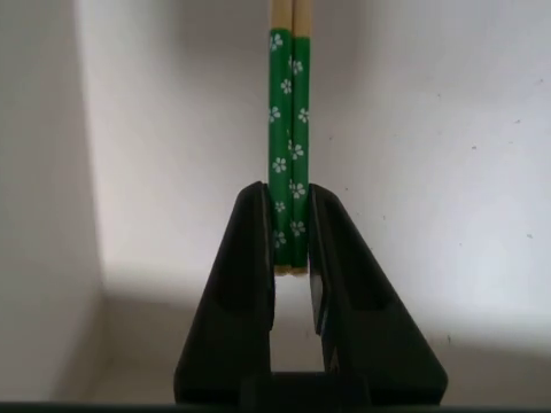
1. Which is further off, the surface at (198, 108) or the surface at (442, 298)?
the surface at (442, 298)
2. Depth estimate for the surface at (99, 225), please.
22.4 cm
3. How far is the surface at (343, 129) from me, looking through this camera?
18.6 cm
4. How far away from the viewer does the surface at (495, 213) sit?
19.5 cm
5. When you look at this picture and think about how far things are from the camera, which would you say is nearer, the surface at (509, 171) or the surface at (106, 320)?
the surface at (509, 171)
